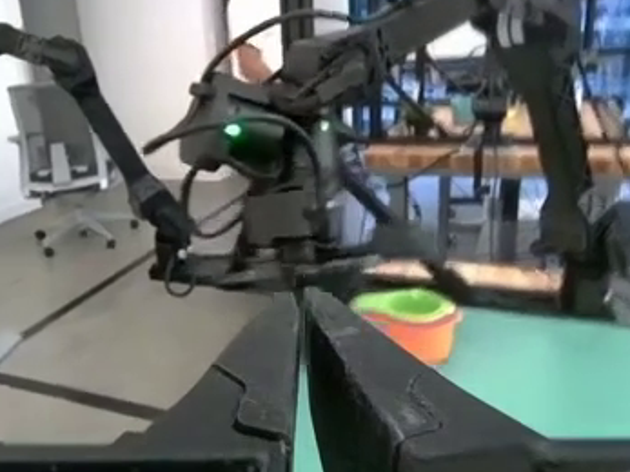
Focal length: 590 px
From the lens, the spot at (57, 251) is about 363.7 cm away.
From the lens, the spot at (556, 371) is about 66.3 cm away.
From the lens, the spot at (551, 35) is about 57.2 cm away.
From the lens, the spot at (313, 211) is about 42.8 cm away.
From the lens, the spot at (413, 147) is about 189.2 cm away.
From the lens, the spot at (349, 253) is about 45.4 cm away.
